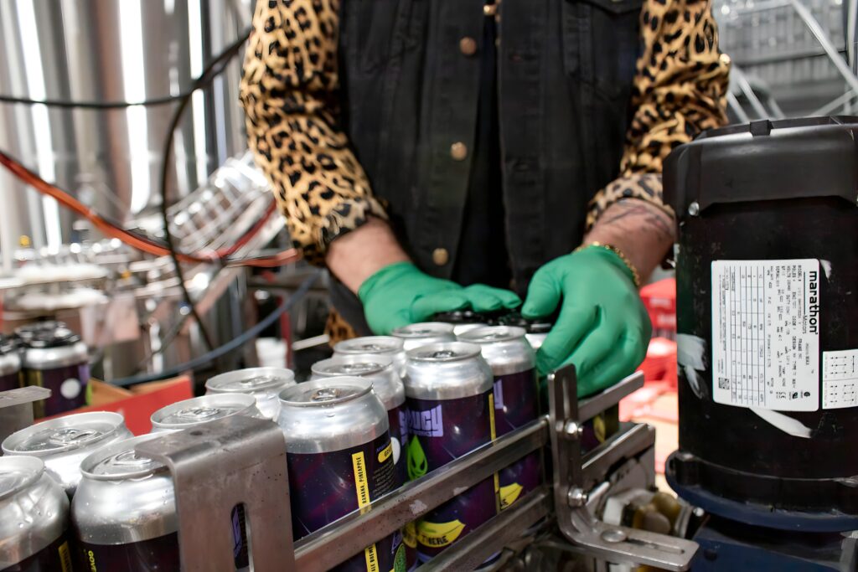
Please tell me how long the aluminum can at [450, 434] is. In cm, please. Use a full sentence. Based on the photo, the length of the aluminum can at [450, 434] is estimated at 12.5 centimeters.
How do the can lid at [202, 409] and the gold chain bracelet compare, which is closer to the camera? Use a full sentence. For the can lid at [202, 409] versus the gold chain bracelet, closer to the camera is the can lid.
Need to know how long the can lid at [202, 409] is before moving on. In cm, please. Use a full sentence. The span of the can lid at [202, 409] along its longest direction is 5.9 centimeters.
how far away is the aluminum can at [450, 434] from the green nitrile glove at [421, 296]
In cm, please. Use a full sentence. The vector from the green nitrile glove at [421, 296] to the aluminum can at [450, 434] has a length of 22.6 centimeters.
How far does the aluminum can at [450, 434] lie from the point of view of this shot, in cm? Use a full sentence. Looking through the camera, the aluminum can at [450, 434] is about 47.6 centimeters away.
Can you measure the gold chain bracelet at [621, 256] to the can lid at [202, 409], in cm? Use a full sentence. The vector from the gold chain bracelet at [621, 256] to the can lid at [202, 409] has a length of 41.7 centimeters.
